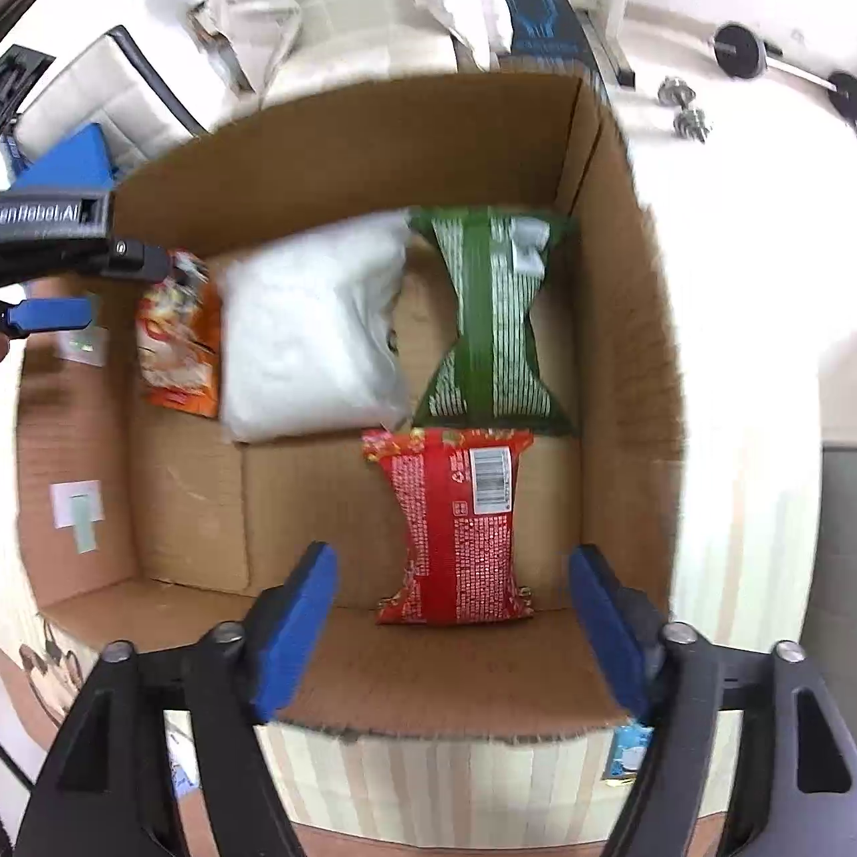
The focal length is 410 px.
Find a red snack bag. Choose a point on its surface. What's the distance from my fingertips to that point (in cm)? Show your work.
Where the fingertips would meet: at (455, 554), depth: about 12.9 cm
Red snack bag: at (452, 481), depth: about 18.4 cm
Ahead = object depth - fingertip depth = 18.4 - 12.9 = 5.5 cm
Right of the fingertips: about -0.1 cm
Down from the fingertips: about -1.9 cm
Total distance = sqrt(ahead^2 + right^2 + down^2) = sqrt(5.5^2 + (-0.1)^2 + (-1.9)^2) = 5.8 cm
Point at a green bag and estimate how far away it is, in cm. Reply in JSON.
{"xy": [486, 384], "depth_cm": 17.9}
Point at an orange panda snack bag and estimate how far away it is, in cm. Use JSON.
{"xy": [178, 318], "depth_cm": 19.5}
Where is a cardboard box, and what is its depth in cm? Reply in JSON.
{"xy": [207, 520], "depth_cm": 23.2}
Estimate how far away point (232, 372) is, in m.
0.184
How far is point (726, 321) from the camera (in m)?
0.213
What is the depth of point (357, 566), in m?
0.222
